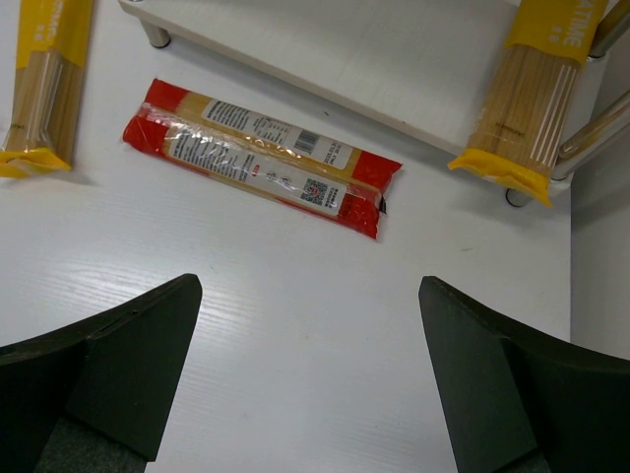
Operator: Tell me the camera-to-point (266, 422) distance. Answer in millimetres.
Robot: 347 millimetres
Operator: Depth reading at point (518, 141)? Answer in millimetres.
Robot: 332 millimetres
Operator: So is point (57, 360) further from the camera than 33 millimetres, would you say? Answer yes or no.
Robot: Yes
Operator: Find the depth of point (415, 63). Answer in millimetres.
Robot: 393 millimetres
